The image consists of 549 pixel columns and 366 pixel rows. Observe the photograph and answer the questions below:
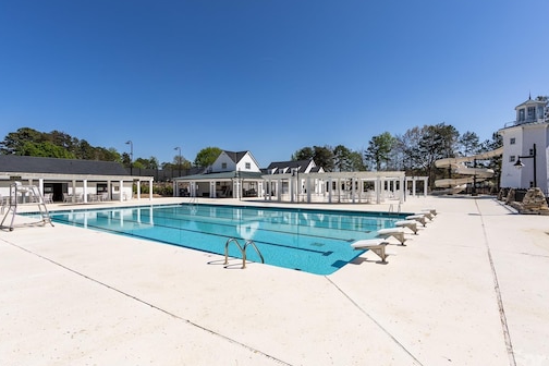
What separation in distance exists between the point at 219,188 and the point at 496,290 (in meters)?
31.2

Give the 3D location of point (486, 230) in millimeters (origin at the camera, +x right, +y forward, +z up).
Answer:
(6957, 9098, -1560)

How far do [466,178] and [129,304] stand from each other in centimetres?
4659

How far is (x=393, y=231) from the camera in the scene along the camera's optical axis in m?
6.89

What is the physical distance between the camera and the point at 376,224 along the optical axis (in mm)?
13162

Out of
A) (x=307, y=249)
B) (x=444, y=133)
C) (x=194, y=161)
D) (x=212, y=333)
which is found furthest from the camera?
(x=194, y=161)

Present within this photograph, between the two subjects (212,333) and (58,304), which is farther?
(58,304)

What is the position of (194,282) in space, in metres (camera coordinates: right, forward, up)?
(-1.26, 4.34, -1.58)

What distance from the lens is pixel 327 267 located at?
6.61 m

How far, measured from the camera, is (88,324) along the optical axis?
3.04m

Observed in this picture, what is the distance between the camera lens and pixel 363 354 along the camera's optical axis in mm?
2470

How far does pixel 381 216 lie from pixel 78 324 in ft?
47.2

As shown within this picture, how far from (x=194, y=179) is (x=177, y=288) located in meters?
28.2

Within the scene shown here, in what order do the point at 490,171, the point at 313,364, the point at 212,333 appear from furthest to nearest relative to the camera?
1. the point at 490,171
2. the point at 212,333
3. the point at 313,364

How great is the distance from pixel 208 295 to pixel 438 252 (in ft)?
17.0

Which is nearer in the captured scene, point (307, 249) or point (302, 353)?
point (302, 353)

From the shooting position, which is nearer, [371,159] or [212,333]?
[212,333]

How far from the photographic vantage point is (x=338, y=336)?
279cm

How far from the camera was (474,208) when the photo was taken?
16.5 metres

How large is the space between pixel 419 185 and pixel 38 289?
4509cm

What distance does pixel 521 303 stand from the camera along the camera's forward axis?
361 cm

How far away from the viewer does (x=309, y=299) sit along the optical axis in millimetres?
3722

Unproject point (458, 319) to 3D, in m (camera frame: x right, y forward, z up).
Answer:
(2.09, 3.15, -1.56)
